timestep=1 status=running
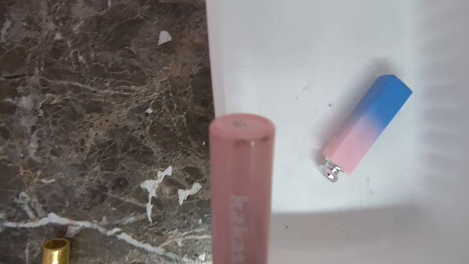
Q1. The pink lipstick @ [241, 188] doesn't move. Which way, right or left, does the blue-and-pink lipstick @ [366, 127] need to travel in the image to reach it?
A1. left

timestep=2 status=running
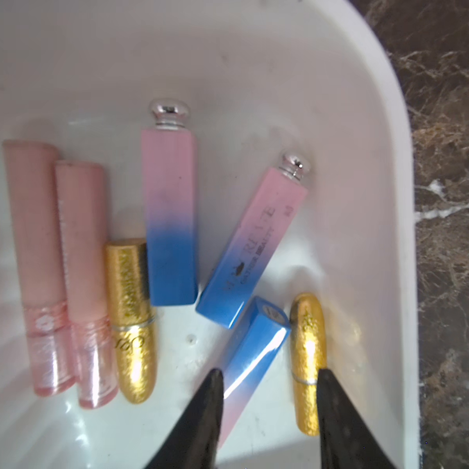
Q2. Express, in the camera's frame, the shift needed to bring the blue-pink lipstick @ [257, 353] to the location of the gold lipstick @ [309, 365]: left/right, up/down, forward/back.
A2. 2.5 cm right, then 0.9 cm down, then 0.7 cm forward

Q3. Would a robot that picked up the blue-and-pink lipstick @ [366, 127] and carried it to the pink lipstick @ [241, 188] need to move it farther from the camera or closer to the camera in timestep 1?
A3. closer

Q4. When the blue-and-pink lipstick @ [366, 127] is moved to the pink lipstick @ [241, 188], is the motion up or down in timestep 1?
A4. down

